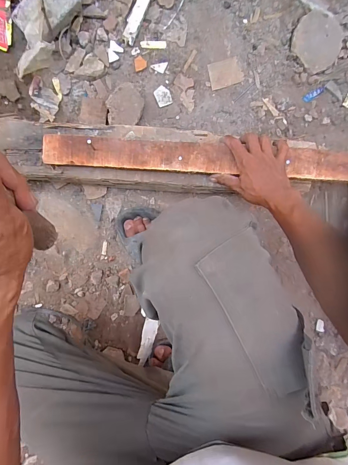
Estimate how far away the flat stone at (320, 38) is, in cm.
65.5
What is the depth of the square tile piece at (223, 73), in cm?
66.7
